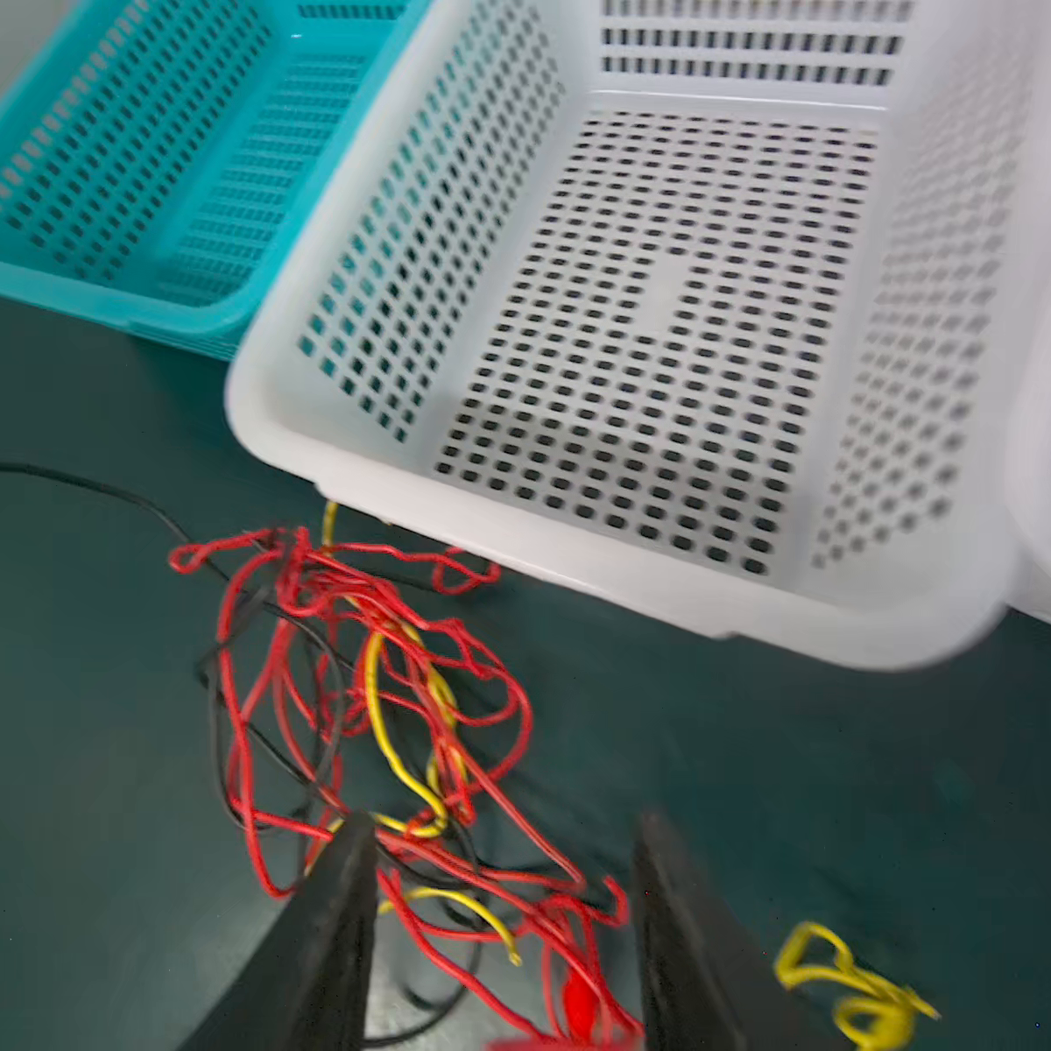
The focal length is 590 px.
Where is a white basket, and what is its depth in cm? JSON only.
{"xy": [639, 337], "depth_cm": 31.5}
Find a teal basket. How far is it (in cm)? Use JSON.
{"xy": [125, 202], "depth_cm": 41.4}
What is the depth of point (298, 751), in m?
0.28
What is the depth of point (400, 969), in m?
0.24
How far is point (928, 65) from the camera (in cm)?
30.8
